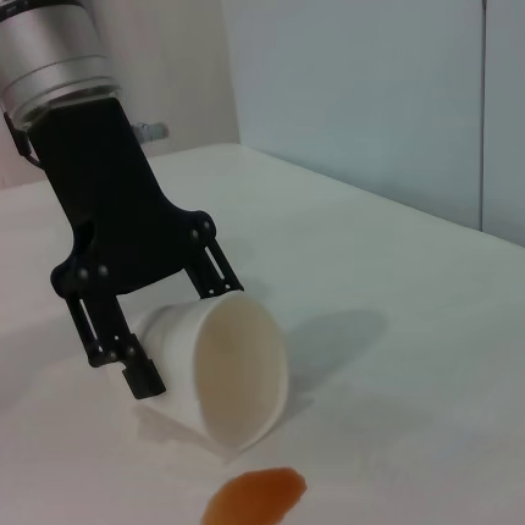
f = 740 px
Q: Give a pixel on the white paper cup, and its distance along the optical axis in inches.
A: <215, 366>, 14.7 inches
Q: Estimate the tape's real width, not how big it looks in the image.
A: This photo doesn't show any tape.
